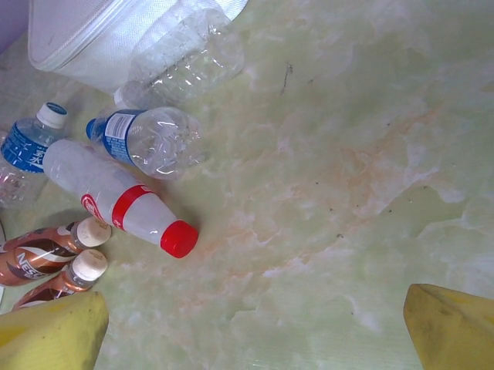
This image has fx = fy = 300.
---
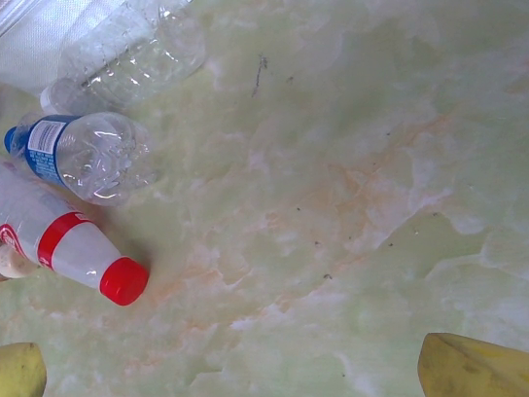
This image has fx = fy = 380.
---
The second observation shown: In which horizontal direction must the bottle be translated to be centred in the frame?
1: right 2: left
1: right
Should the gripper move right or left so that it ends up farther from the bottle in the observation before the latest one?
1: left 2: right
2: right
